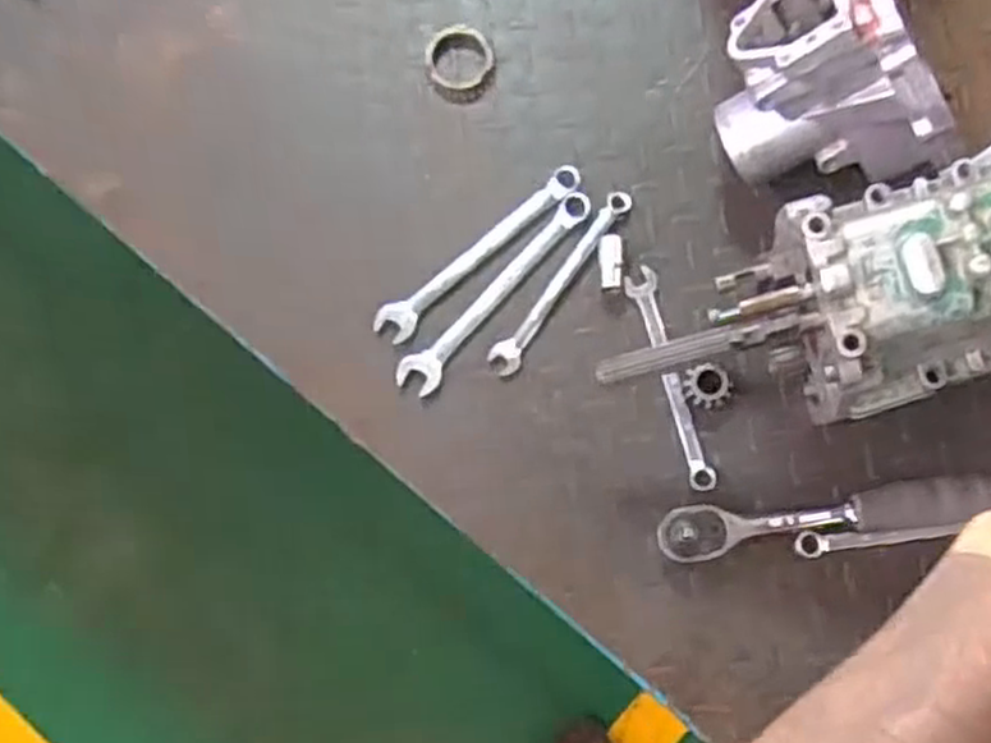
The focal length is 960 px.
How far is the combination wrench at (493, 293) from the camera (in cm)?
71.5
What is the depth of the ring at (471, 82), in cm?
74.0
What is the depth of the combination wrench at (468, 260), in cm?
71.8
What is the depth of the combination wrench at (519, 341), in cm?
71.6
